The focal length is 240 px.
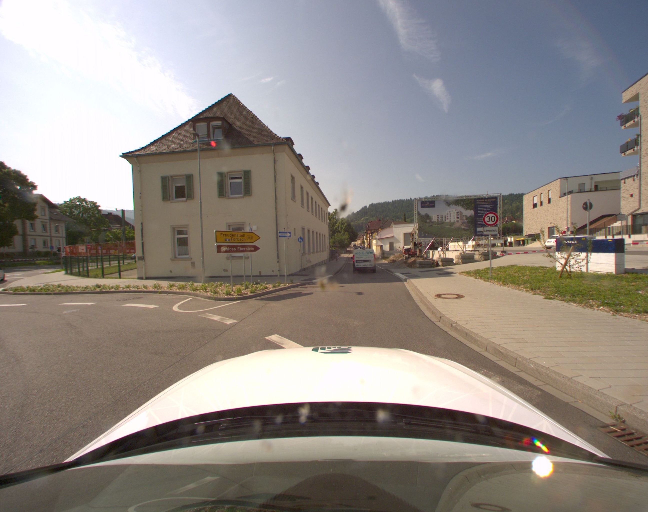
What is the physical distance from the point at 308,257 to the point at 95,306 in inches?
633

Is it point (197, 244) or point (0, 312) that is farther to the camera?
point (197, 244)

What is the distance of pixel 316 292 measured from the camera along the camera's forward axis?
9463 mm

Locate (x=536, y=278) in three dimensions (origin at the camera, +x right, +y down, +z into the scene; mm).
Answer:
(6984, 806, 8132)

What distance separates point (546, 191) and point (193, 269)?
194 ft

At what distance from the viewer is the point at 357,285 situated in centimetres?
1108

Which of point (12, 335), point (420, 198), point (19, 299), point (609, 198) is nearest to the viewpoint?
point (12, 335)

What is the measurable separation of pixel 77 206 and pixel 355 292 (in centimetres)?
9611

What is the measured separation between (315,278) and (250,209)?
6399 mm

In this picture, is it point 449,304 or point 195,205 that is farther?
point 195,205

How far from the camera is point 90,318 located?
21.0ft

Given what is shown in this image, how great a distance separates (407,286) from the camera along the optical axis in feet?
32.9

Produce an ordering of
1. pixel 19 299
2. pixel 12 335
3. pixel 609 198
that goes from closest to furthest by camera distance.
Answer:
pixel 12 335 < pixel 19 299 < pixel 609 198

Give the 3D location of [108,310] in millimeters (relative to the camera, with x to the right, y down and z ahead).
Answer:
(-6602, 1648, 7268)

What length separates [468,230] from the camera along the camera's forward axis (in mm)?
19395

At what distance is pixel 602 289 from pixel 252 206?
16.3m

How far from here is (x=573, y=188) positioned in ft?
131

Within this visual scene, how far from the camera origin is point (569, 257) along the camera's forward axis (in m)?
7.86

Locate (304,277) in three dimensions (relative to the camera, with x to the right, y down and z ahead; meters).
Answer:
(-1.51, 1.44, 15.36)

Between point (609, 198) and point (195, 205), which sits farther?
point (609, 198)

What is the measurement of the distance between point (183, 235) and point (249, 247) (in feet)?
32.1

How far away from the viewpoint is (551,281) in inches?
305

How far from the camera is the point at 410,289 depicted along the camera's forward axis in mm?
9230
